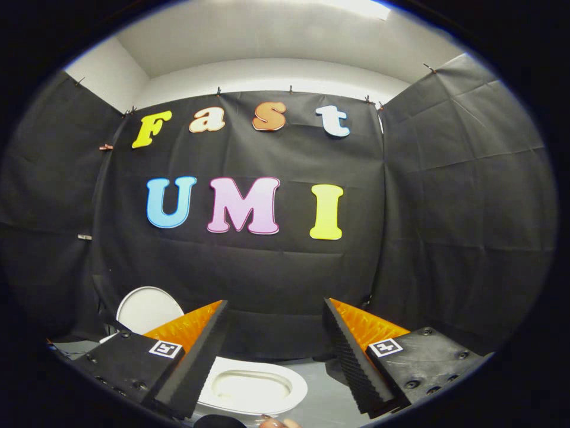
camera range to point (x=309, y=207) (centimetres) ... 96
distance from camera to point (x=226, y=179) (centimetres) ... 98
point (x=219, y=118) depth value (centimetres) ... 108
